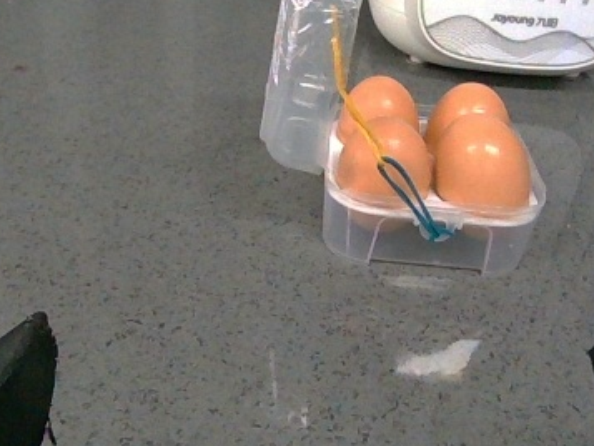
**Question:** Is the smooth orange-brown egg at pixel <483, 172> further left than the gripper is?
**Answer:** No

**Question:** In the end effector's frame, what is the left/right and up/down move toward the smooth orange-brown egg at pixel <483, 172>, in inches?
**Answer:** right by 3.3 and down by 2.4

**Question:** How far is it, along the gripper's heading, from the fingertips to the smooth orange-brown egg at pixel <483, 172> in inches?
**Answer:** 6.8

